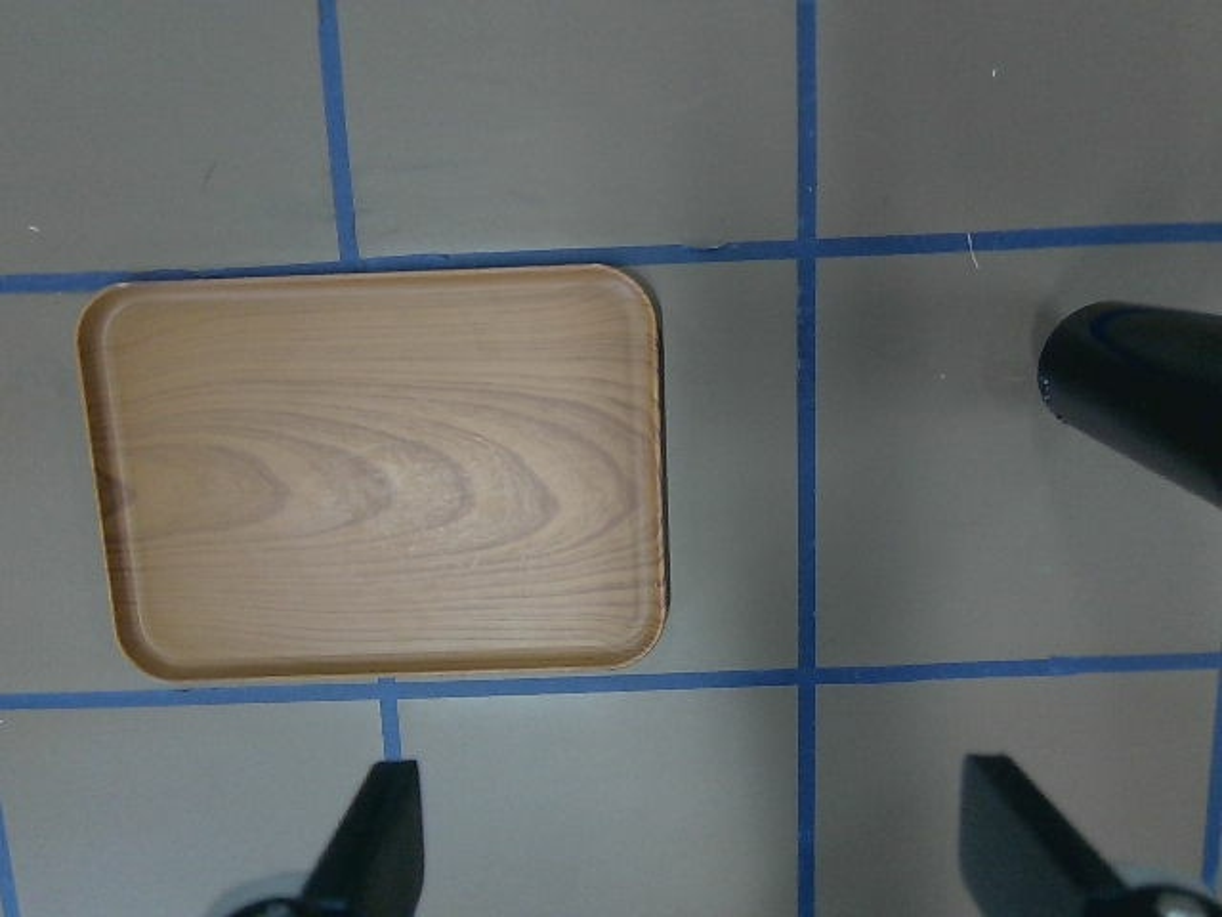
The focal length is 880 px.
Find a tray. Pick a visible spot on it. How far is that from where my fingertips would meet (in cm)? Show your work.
Where the fingertips would meet: pixel (684, 778), depth ~ 16.0 cm
Tray: pixel (371, 472), depth ~ 49.0 cm
Forward = object depth - fingertip depth = 49.0 - 16.0 = 33.0 cm
Right of the fingertips ~ -14.9 cm
Down from the fingertips ~ -5.0 cm
Total distance = sqrt(forward**2 + right**2 + down**2) = sqrt(33.0**2 + (-14.9)**2 + (-5.0)**2) = 36.6 cm
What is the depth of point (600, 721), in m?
0.515
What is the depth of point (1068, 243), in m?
0.467
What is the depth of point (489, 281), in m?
0.471
